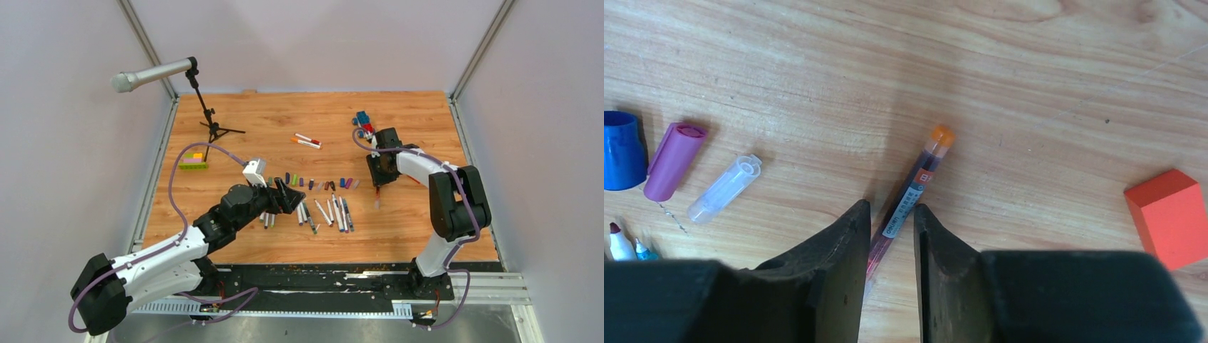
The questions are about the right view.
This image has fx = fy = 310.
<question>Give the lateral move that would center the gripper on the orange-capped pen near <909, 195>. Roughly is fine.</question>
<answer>right: 1 cm</answer>
